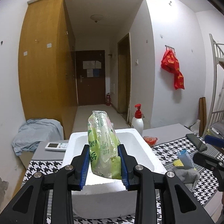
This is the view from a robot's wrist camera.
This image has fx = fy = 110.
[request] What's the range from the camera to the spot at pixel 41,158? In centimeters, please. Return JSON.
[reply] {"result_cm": 34.7}
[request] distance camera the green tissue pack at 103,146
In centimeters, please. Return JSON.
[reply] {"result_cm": 10.0}
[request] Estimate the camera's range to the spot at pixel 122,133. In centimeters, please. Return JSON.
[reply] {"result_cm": 26.9}
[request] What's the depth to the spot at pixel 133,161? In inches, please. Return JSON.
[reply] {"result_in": 3.4}
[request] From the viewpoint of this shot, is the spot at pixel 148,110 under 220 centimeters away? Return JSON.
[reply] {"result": true}
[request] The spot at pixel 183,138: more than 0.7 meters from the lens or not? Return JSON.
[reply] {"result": false}
